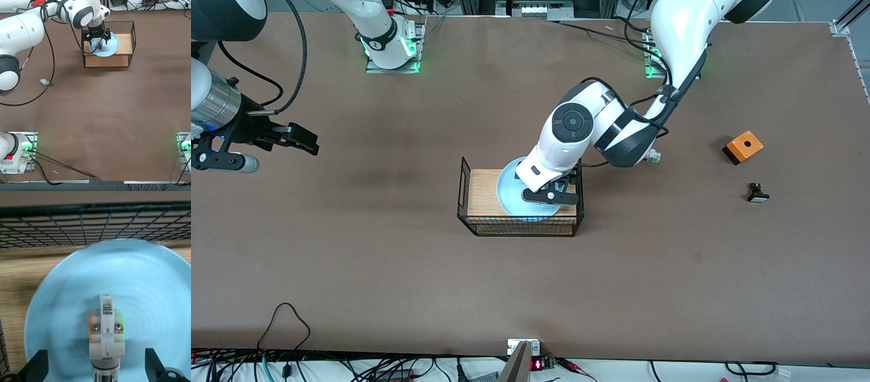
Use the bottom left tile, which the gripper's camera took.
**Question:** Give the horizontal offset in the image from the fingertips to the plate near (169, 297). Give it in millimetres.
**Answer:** 76 millimetres to the right

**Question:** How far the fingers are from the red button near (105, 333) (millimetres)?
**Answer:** Around 41 millimetres

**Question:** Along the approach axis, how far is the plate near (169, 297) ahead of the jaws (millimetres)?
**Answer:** Around 14 millimetres

